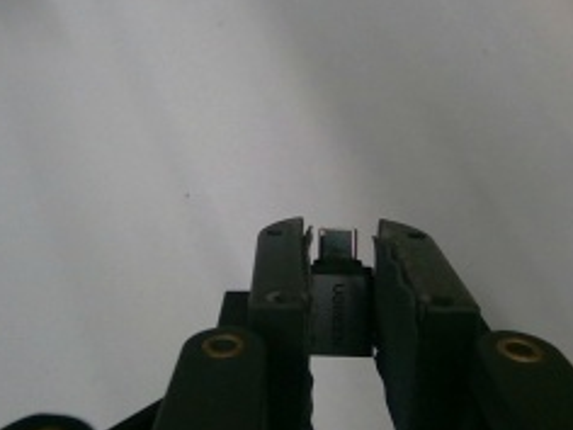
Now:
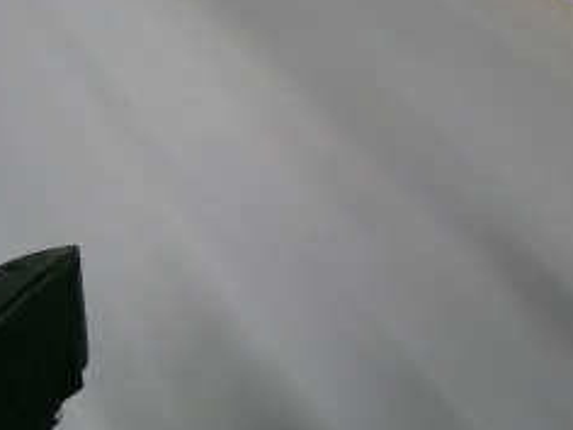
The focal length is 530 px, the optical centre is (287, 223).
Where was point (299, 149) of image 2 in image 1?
hidden
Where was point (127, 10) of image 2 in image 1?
[217, 72]
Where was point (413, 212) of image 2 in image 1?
hidden
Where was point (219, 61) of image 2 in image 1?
[304, 164]
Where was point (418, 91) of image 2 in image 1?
[502, 247]
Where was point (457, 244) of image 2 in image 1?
out of view
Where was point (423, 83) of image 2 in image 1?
[509, 239]
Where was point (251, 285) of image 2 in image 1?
out of view
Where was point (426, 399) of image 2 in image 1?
out of view
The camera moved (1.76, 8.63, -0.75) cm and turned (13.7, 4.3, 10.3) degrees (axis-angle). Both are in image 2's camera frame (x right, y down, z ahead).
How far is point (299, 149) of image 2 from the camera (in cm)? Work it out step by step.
In image 1: hidden, so can't triangulate
Estimated depth ≈ 17.6 cm
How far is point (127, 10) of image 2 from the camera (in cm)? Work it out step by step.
In image 1: (217, 72)
Lens distortion: small
With the camera's turn undone = (217, 72) rotated by (-13.7, -4.3, -10.3) degrees = (165, 219)
Disparity in y = 219 - 10 = 209 px
Pixels from centre = 219 - 223 = -4 px
Depth = (focal length · move down - pixels from centre · move ahead) / disparity = (530 · 8.63 - (-4) · (-0.75)) / 209 = (4573.9 - 3) / 209 = 4570.9 / 209 = 21.9 cm
